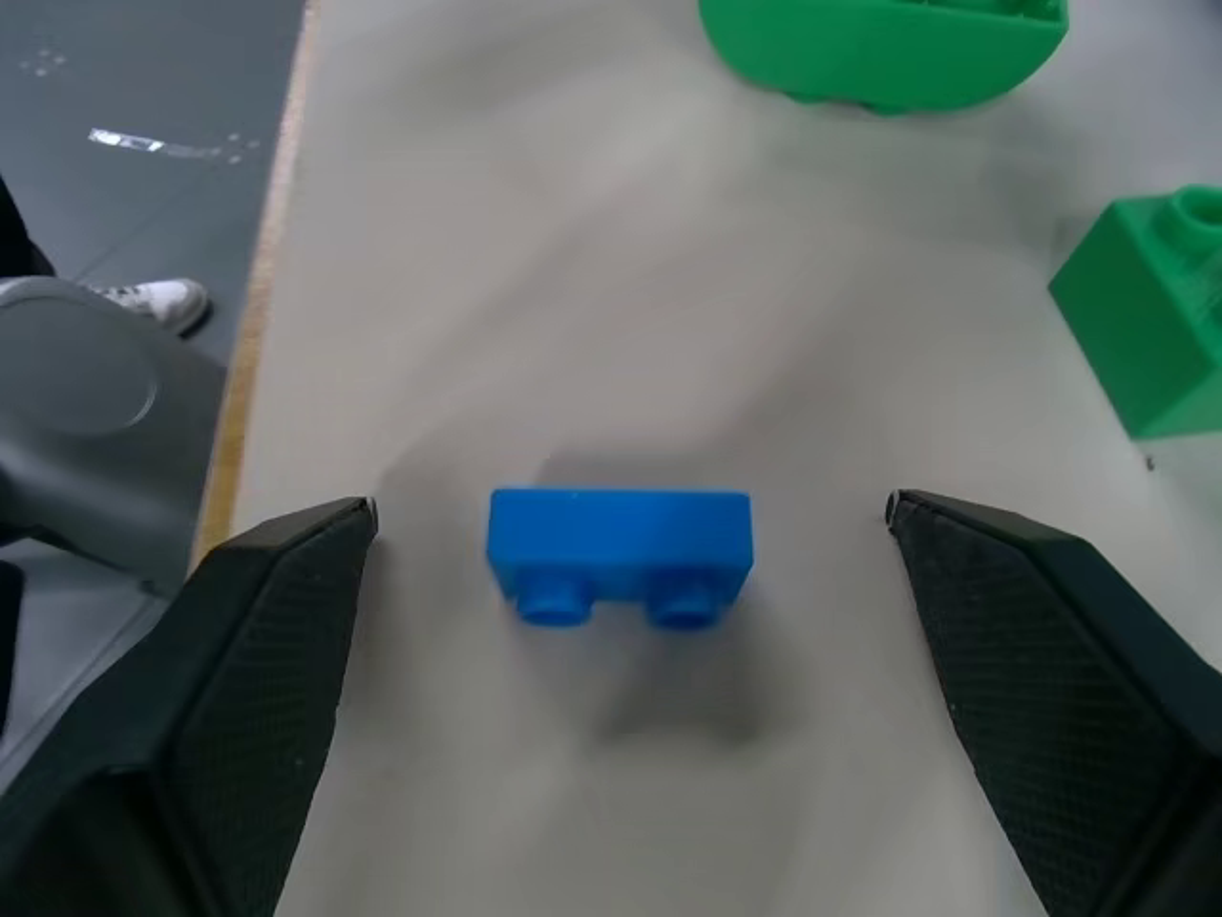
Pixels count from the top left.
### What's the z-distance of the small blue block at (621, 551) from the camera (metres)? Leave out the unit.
0.086

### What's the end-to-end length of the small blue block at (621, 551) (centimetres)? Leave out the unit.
3.0

